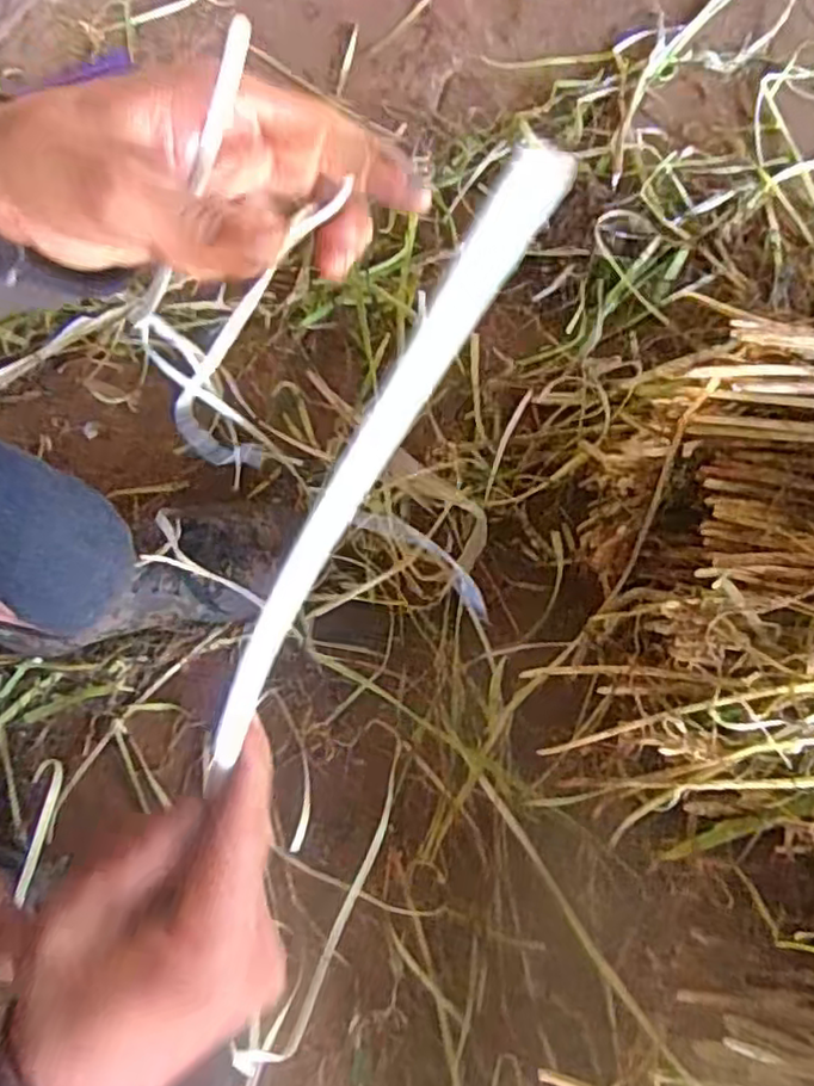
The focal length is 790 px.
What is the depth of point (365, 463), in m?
0.217
